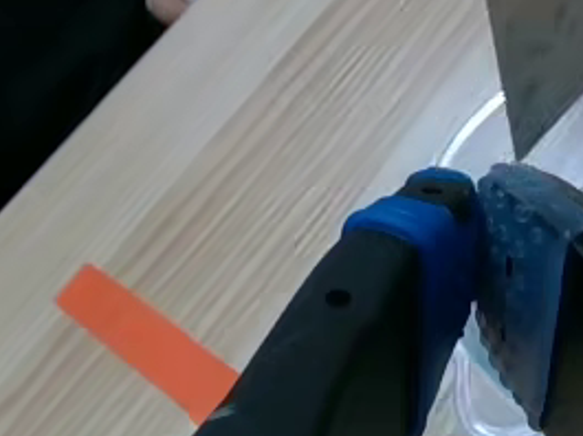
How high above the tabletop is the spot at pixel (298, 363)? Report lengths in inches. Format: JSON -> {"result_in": 6.9}
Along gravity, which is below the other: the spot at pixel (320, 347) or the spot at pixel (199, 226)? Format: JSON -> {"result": "spot at pixel (199, 226)"}
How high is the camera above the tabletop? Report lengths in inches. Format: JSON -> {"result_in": 9.6}
